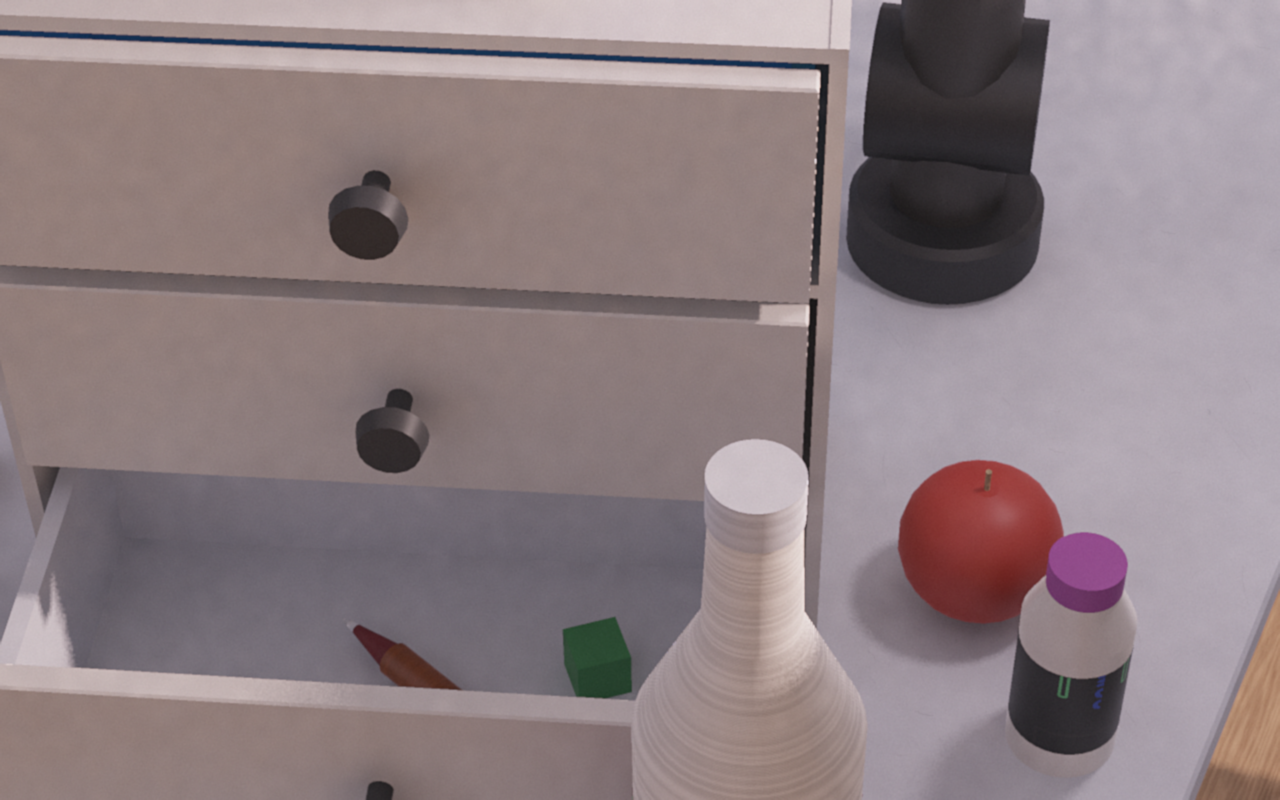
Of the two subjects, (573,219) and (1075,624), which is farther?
(1075,624)

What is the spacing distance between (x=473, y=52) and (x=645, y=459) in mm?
180

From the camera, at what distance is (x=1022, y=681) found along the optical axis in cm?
102.6

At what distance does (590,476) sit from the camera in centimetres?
99.9

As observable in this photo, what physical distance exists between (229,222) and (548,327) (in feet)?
0.396

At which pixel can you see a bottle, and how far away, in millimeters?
[1072,659], 998 millimeters

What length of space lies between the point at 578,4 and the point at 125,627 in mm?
373

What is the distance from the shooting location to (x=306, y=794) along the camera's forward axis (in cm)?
98.5

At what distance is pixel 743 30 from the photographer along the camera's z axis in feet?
2.855

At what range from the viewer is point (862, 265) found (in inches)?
49.57

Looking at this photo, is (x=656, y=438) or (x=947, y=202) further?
(x=947, y=202)

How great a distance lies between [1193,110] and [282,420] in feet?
1.909

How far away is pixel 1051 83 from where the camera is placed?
1373mm

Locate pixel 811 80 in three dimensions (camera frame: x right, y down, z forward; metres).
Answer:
(0.057, -0.106, 0.864)

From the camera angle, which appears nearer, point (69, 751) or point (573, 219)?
point (573, 219)

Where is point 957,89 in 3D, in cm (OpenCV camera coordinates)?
(14.4, -14.0, 117.4)

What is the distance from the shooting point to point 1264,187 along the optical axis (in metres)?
1.310

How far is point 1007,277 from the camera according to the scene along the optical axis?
1.245m
